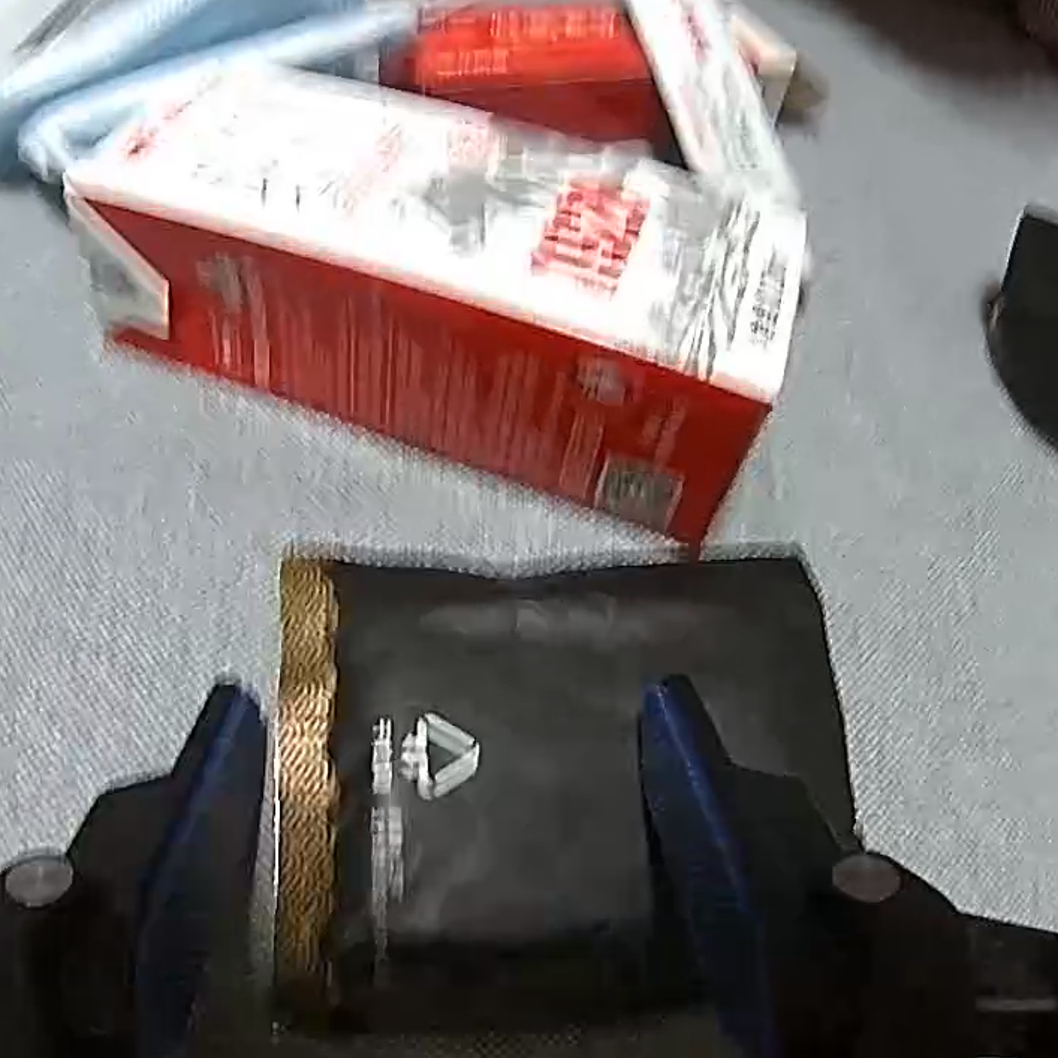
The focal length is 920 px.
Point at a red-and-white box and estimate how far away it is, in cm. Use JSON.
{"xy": [561, 315], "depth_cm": 12.5}
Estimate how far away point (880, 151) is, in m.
0.239
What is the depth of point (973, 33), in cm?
30.1
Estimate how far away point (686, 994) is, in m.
0.106
